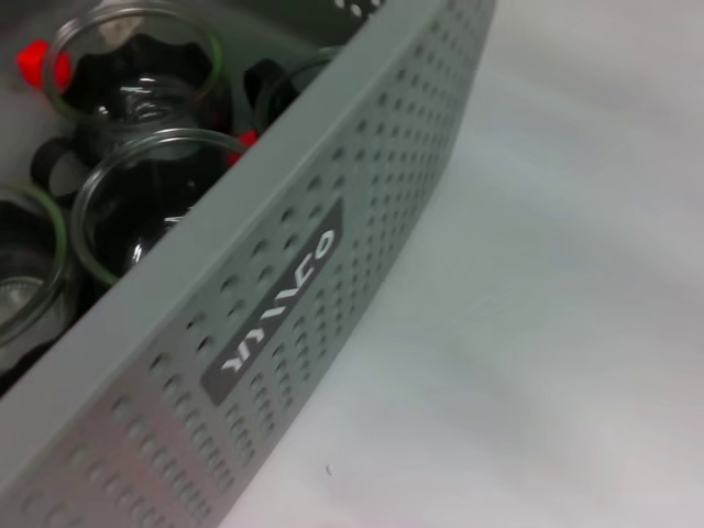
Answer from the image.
Could you estimate how far the spot at (x=439, y=63) is from the camera? Tell me briefly.
=> Somewhere near 198 millimetres.
What distance separates the spot at (x=43, y=416) from the camera? Answer in a sentence.
=> It's about 96 millimetres away.
Can you tell me which is farther away, the spot at (x=406, y=266) or the spot at (x=419, y=503)? Answer in a sentence.
=> That would be the spot at (x=406, y=266).
For the spot at (x=217, y=253) and the spot at (x=26, y=128), whose distance to the camera is larger? Answer in a sentence.
=> The spot at (x=26, y=128) is deeper.
What depth does the camera see the spot at (x=239, y=351) at? Tell me briefly.
=> 159 millimetres, roughly.
